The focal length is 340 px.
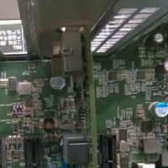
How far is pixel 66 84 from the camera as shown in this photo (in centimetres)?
19.3

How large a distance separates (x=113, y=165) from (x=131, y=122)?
2.7cm

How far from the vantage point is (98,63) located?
7.72 inches

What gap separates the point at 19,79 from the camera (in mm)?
190

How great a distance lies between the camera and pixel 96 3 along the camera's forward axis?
10.2 cm

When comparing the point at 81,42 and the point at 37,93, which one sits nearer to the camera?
the point at 81,42

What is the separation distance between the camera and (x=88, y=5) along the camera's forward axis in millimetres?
102

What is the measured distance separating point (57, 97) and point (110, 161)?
4.5 cm

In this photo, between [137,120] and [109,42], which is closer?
[109,42]

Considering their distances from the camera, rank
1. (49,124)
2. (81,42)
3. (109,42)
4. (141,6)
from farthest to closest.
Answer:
(49,124)
(109,42)
(81,42)
(141,6)

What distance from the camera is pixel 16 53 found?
176 millimetres

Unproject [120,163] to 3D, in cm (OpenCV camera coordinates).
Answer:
(2.1, 4.5, 19.3)

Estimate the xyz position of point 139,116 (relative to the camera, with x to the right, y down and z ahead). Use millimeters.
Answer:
(31, 18, 196)

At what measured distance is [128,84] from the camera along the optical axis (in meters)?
0.20

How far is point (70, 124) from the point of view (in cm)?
19.2

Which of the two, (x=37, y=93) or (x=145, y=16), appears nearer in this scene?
(x=145, y=16)

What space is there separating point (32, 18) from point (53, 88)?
0.08 metres

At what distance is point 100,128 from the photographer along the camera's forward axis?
19.4 cm

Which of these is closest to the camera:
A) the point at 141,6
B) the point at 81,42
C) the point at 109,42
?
the point at 141,6

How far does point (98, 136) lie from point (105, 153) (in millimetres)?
10

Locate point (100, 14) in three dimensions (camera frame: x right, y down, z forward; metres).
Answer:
(0.005, -0.021, 0.112)

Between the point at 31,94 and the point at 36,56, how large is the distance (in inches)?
0.81

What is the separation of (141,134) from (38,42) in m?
0.08
